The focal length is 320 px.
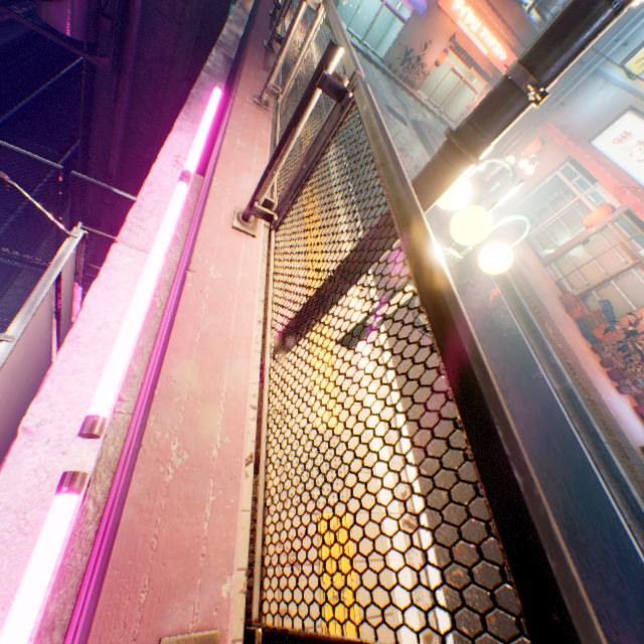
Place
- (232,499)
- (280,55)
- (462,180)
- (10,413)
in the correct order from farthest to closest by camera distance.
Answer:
(280,55), (10,413), (462,180), (232,499)

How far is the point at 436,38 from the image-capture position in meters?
21.3

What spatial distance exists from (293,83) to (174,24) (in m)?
5.06

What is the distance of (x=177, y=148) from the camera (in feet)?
12.9

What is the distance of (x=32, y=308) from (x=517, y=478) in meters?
3.46

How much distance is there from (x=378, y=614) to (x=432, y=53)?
2917cm

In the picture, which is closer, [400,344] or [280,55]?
[280,55]

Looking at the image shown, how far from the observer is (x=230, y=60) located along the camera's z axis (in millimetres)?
6457

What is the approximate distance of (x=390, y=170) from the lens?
1203 millimetres

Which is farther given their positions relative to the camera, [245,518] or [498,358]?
[498,358]

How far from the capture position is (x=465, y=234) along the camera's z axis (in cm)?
231

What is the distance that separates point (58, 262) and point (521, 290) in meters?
10.9

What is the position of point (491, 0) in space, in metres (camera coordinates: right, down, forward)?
(10.44, -19.80, 19.83)

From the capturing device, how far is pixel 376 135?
1.39 meters

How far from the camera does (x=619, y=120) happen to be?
1285cm

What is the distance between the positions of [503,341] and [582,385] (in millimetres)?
2646

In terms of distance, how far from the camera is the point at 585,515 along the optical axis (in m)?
5.24

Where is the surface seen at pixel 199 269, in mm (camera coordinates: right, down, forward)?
(-785, -339, 2066)

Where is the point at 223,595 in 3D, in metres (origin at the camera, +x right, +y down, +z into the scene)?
(-0.38, 1.06, 1.24)

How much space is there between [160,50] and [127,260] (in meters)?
6.89

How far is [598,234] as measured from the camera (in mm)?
13336

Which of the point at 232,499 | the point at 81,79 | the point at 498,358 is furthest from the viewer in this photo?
the point at 81,79

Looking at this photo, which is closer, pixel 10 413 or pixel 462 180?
pixel 462 180
